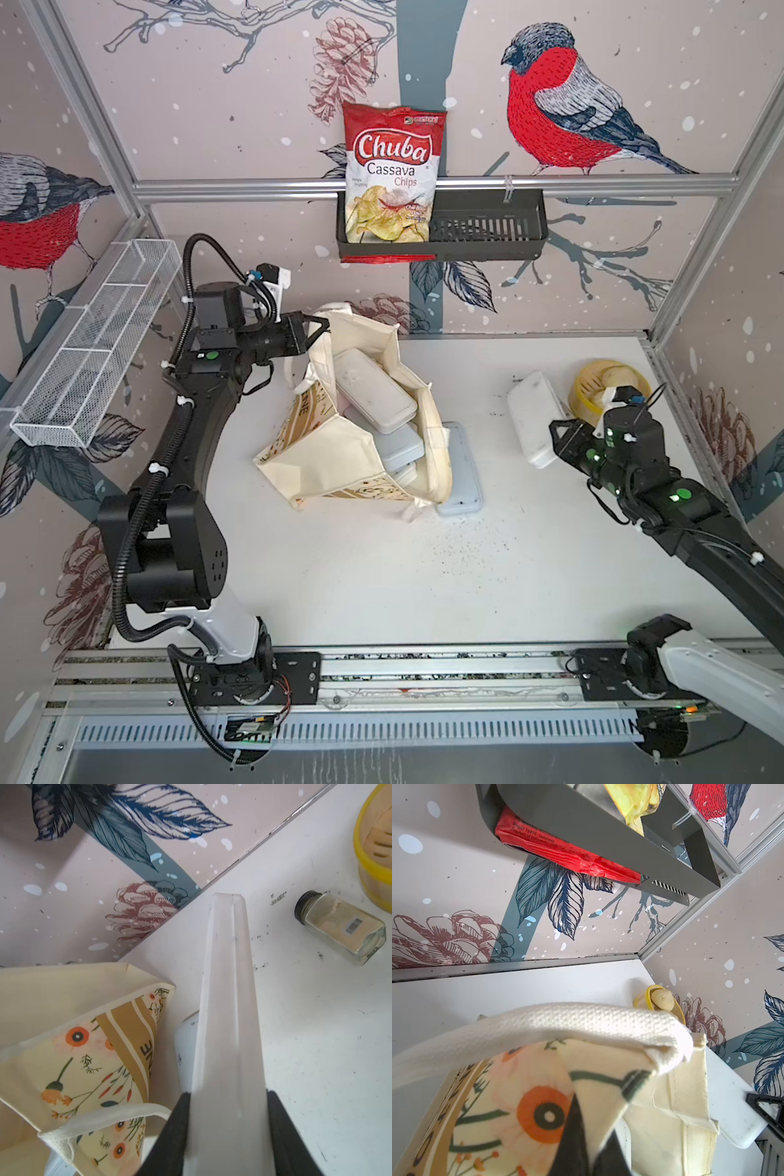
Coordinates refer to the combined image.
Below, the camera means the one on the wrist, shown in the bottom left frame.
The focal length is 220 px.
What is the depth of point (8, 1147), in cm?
32.0
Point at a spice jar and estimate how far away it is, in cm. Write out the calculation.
Pixel: (340, 926)
Edges: (300, 898), (379, 949)
Apparent size = √((379 − 300)² + (949 − 898)²) = 94 px
Physical size ≈ 11.2 cm
Distance from the camera = focal length × physical size ÷ apparent size = 220 × 11.2 ÷ 94 = 26.2 cm
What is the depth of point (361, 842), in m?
0.256
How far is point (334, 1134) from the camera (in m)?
0.233
